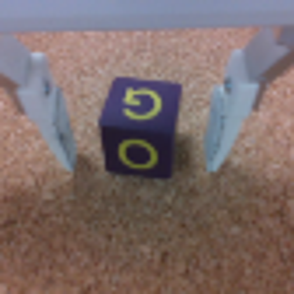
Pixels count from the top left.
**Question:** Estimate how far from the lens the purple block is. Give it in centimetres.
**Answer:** 16.7 centimeters.

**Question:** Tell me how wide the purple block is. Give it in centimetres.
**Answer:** 3.3 centimeters.

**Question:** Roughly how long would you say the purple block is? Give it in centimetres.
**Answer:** 4.7 centimeters.

